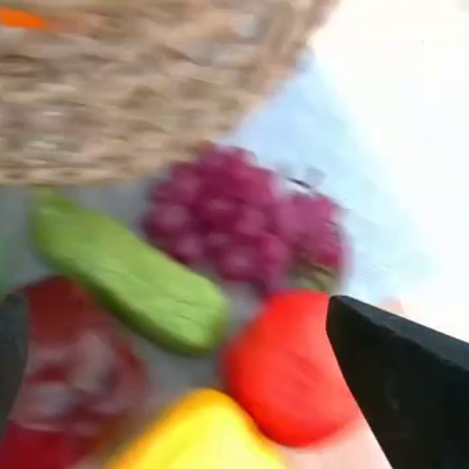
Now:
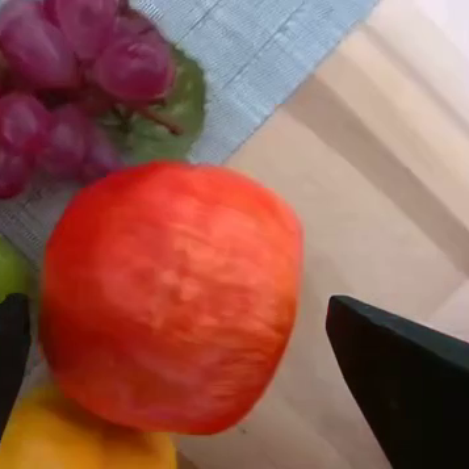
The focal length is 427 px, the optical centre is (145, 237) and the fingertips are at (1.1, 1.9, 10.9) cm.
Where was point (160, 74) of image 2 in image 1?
[334, 257]
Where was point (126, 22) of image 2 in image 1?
[332, 228]
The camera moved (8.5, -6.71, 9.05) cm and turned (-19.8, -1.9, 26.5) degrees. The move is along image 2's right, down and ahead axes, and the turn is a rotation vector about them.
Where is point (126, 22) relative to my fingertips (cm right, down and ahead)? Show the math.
In image 1: (332, 228)
Lens distortion: small
Corrected for the turn = (332, 228) rotated by (19.8, 1.9, -26.5) degrees = (307, -23)
Parallax in x = 307 − 126 = 181 px
Pixels from centre = 307 − 145 = 162 px
Depth = (focal length × move right − pixels from centre × move ahead) / parallax = (427 × 8.5 − 162 × 9.05) / 181 = (3629.5 − 1466.1) / 181 = 2163.4 / 181 = 12.0 cm
Right of the camera = (x − centre x) × depth / focal length = (126 − 145) × 12.0 / 427 = -0.5 cm
Down from the camera = (y − centre y) × depth / focal length = (22 − 237) × 12.0 / 427 = -6.0 cm
Offset = (right, down, depth) − fingertips = (-0.5, -6.0, 12.0) − (1.1, 1.9, 10.9) = (-1.6, -7.9, 1.1) cm
Would closing now pinch that exact spot? no
